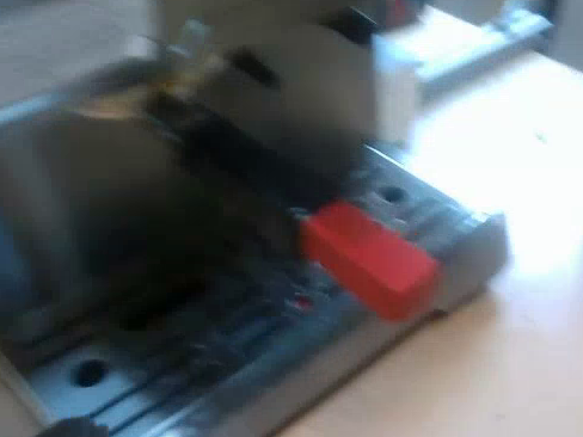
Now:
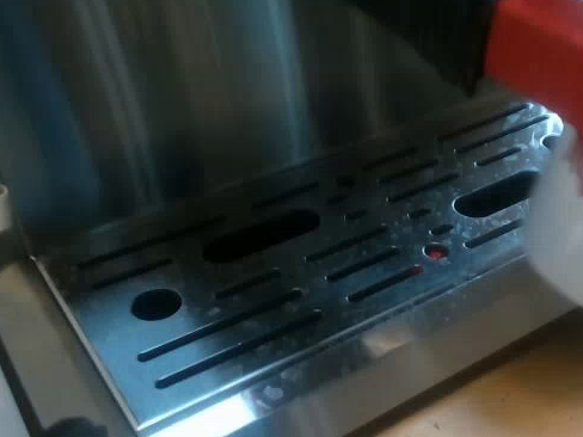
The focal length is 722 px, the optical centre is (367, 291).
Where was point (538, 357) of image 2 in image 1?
[385, 365]
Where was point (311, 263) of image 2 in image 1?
[208, 321]
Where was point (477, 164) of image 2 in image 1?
hidden
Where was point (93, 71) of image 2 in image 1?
[19, 202]
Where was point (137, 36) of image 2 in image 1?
[50, 171]
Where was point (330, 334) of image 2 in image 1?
[226, 379]
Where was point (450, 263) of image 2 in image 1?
[312, 310]
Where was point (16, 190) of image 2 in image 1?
out of view
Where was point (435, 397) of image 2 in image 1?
[311, 406]
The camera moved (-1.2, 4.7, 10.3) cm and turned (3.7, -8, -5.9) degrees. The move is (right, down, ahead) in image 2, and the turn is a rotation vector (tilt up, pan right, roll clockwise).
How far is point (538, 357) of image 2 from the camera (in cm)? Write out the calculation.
Match in image 1: (385, 365)
Lens distortion: small
Without the rotation = (385, 365) rotated by (-3.7, 8, 5.9) degrees = (477, 420)
Disparity in y = 420 - 357 = 63 px
Pixels from centre = 420 - 291 = 129 px
Depth = (focal length * move down - pixels from centre * move ahead) / disparity = (722 * 4.7 - 129 * 10.3) / 63 = (3393.4 - 1328.7) / 63 = 2064.7 / 63 = 32.8 cm
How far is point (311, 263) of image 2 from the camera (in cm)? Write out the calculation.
Match in image 1: (208, 321)
Lens distortion: small
Without the rotation = (208, 321) rotated by (-3.7, 8, 5.9) degrees = (306, 356)
Disparity in y = 356 - 263 = 93 px
Pixels from centre = 356 - 291 = 65 px
Depth = (focal length * move down - pixels from centre * move ahead) / disparity = (722 * 4.7 - 65 * 10.3) / 93 = (3393.4 - 669.5) / 93 = 2723.9 / 93 = 29.3 cm
